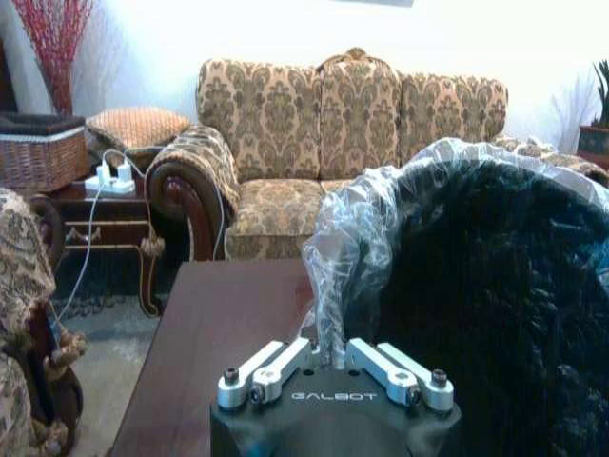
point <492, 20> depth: 2255 millimetres
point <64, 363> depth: 965 millimetres
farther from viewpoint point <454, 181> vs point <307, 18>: Point <307, 18>
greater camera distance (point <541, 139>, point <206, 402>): Point <541, 139>
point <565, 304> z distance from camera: 227 millimetres
